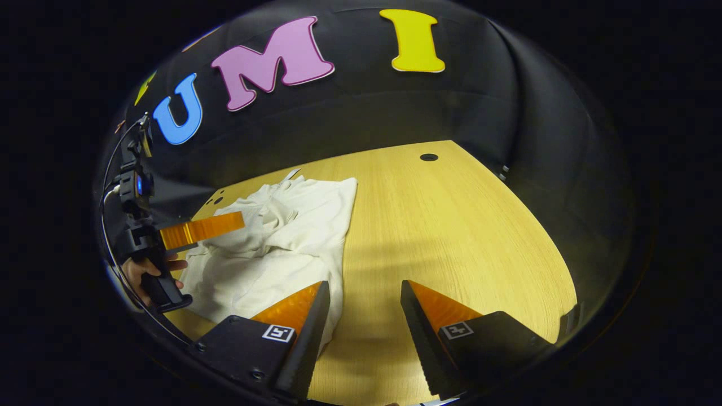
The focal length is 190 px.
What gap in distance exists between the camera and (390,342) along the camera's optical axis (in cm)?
15.6

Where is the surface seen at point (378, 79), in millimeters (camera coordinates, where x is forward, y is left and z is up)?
(385, -45, 405)

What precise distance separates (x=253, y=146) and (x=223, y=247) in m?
0.433

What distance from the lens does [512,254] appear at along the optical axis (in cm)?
20.2

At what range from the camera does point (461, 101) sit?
17.07 inches

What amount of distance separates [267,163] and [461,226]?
67.9 cm

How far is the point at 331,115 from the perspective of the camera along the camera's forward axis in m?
0.483

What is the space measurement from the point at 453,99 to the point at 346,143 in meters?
0.410

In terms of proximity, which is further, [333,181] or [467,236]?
[333,181]

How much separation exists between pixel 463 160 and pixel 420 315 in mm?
511

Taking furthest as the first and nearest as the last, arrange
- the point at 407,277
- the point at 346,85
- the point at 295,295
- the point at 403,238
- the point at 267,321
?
the point at 346,85 → the point at 403,238 → the point at 407,277 → the point at 295,295 → the point at 267,321

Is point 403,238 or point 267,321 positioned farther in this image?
point 403,238

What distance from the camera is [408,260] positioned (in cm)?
25.3

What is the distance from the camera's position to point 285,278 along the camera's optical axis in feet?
0.831

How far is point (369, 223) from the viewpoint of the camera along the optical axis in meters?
0.336

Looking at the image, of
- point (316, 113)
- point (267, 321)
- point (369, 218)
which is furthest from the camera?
point (316, 113)

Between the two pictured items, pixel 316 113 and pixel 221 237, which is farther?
pixel 316 113

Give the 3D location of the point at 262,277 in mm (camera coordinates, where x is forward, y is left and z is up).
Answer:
(260, 174, -139)

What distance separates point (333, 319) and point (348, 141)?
0.575 metres

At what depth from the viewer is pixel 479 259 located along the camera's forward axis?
21.9 cm

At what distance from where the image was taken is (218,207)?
1.861 feet

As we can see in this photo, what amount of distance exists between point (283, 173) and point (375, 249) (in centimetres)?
53.1

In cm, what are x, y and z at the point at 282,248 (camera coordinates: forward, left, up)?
(31.4, 15.1, -9.0)
